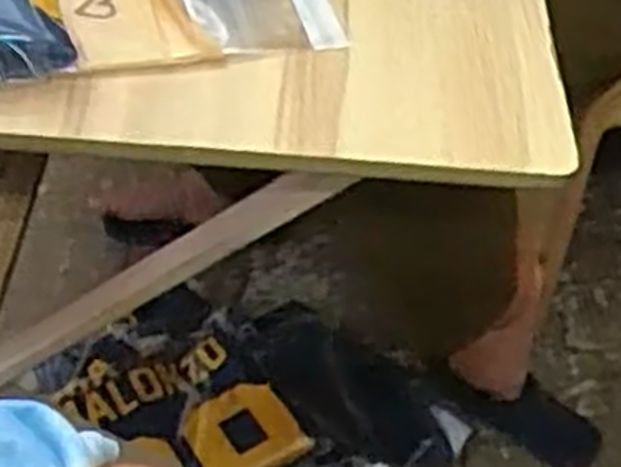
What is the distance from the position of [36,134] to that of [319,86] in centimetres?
16.6

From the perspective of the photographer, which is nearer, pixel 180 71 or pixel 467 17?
pixel 180 71

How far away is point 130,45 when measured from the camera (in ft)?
2.163

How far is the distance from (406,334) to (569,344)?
195 mm

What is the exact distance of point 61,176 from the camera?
144.7cm

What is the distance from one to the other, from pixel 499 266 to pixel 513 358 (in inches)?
4.74

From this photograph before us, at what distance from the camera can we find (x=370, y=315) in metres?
1.398

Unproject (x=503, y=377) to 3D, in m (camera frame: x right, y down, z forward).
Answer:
(0.213, 0.158, 1.245)

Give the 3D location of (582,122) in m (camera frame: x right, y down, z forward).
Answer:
(0.255, -0.104, 1.050)

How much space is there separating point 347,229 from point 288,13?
687 millimetres

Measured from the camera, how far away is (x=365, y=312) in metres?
1.397

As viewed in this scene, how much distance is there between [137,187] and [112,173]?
0.036 meters

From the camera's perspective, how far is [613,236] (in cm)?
148.1

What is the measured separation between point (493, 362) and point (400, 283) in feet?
0.643

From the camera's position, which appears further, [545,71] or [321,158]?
[545,71]

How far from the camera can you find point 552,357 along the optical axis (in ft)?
4.332

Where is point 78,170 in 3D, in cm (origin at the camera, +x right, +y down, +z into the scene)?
(-30.1, -8.2, 144.6)

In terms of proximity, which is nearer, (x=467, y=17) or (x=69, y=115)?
(x=69, y=115)

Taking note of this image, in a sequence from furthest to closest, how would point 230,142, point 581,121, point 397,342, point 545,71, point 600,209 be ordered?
point 600,209
point 397,342
point 581,121
point 545,71
point 230,142

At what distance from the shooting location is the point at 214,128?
2.008 feet

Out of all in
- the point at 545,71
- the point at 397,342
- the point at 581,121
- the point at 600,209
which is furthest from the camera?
the point at 600,209

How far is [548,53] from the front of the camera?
0.703 meters

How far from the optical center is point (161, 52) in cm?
65.8
